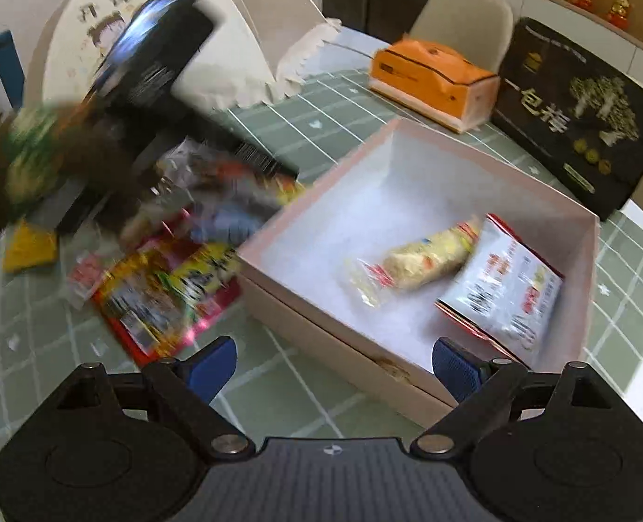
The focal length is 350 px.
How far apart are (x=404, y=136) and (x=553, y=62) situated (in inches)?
9.56

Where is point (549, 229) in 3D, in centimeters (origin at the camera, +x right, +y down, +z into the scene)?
(19.5, -2.7, 25.2)

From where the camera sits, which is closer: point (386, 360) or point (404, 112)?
point (386, 360)

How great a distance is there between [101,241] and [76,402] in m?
0.273

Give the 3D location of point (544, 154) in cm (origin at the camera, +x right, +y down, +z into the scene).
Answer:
(27.6, -13.3, 35.6)

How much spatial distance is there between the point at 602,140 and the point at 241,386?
431mm

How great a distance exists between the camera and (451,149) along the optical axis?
27.4 cm

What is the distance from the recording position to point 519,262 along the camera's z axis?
0.238 meters

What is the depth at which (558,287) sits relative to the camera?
9.21 inches

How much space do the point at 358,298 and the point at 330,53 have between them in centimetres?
53.2

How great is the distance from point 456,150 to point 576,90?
20.8 cm

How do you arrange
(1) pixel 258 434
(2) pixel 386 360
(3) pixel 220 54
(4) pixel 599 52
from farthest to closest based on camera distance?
(4) pixel 599 52, (3) pixel 220 54, (1) pixel 258 434, (2) pixel 386 360

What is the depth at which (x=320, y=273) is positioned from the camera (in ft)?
0.865

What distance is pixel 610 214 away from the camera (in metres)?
0.299

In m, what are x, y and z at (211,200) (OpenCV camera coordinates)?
(-0.094, -0.051, 0.283)

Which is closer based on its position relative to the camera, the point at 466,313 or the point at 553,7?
the point at 466,313

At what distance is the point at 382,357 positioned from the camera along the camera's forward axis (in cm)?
16.5

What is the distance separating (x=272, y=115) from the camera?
412mm

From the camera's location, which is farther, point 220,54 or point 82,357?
point 220,54

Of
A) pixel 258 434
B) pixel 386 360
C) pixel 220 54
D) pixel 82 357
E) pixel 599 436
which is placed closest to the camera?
pixel 599 436

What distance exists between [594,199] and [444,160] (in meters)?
0.209

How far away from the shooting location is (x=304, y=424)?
19.9cm

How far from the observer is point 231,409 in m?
0.204
